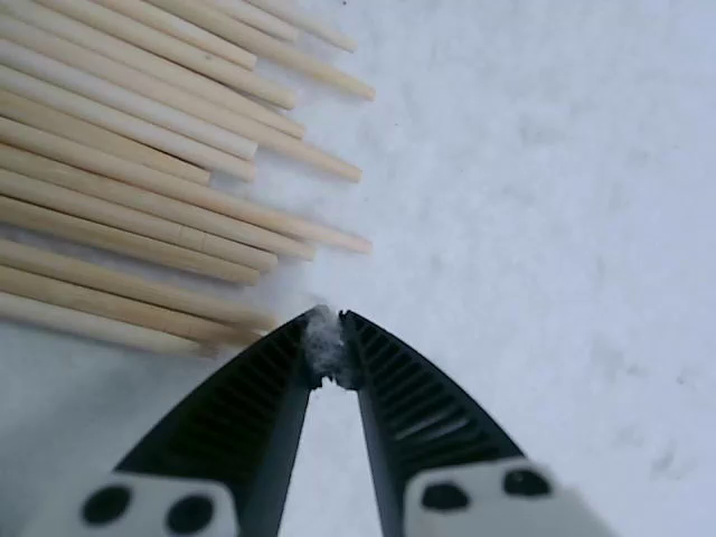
Can you tell how far the point at <149, 84> is from the camera?
[A] 131 mm
[B] 65 mm
Answer:
A
Note to self: check how much farther the point at <599, 391> is from the camera than the point at <82, 67>.
[A] 54 mm
[B] 114 mm
Answer:
A
In the actual world, the point at <82, 67> is how far from the point at <29, 192>?
[A] 110 mm
[B] 19 mm
[C] 61 mm
[D] 34 mm
Answer:
D
distance camera the point at <432, 321>
[A] 764 mm
[B] 159 mm
[C] 453 mm
[D] 269 mm
Answer:
B
how far is the point at <149, 84> from the point at <599, 391> in real life
[A] 54 mm
[B] 173 mm
[C] 96 mm
Answer:
B
